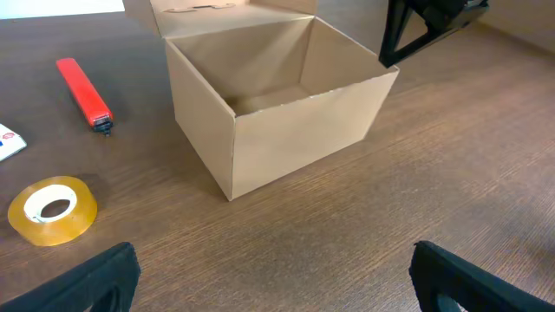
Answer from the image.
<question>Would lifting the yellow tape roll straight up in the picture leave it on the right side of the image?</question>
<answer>no</answer>
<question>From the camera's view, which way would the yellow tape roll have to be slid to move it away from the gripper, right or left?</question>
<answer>left</answer>
